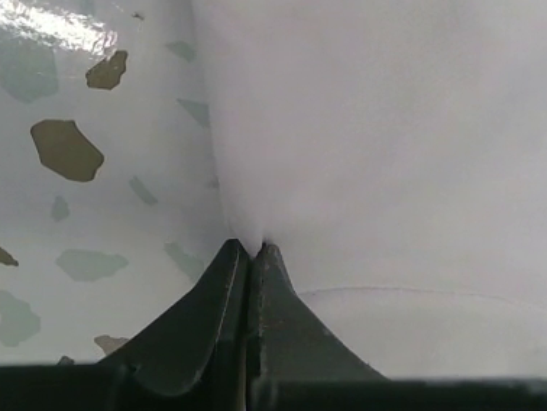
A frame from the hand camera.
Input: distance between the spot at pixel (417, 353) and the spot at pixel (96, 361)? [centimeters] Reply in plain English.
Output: Straight-line distance, the spot at pixel (417, 353) to the spot at pixel (96, 361): 11.1 cm.
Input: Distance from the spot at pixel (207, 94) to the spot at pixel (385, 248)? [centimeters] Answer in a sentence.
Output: The actual distance between the spot at pixel (385, 248) and the spot at pixel (207, 94) is close to 7.5 cm.
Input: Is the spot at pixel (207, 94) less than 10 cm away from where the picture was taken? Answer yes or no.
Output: no
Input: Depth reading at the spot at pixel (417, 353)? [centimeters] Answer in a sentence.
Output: From the lens, the spot at pixel (417, 353) is about 20.4 cm away.
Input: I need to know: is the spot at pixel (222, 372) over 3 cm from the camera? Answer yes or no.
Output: yes
